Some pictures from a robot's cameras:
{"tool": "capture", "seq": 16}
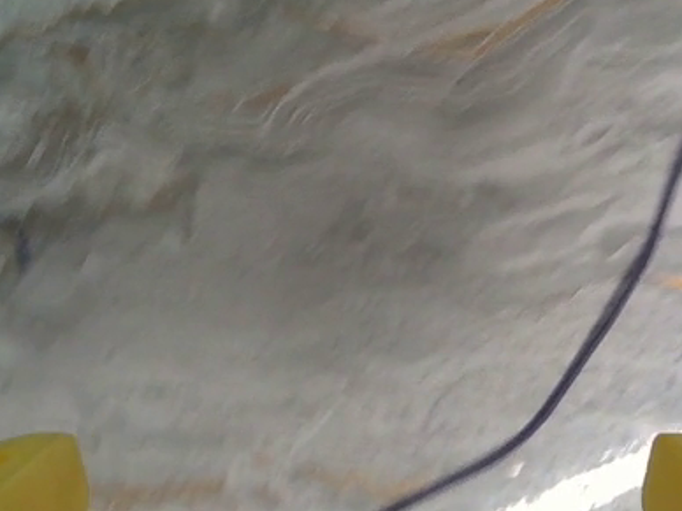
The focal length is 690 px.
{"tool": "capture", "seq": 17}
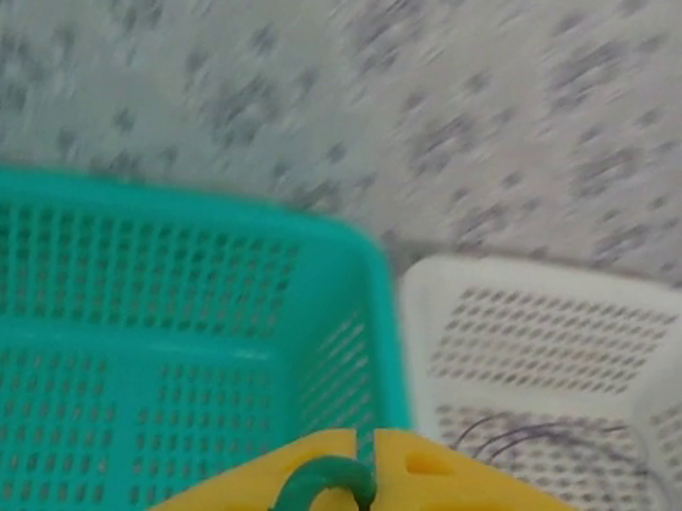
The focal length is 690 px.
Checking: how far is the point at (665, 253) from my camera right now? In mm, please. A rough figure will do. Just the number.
512

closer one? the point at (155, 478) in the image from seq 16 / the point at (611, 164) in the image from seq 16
point at (611, 164) in the image from seq 16

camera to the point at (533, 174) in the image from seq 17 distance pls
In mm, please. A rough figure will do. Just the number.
426

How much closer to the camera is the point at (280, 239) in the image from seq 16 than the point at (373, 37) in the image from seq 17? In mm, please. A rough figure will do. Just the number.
153

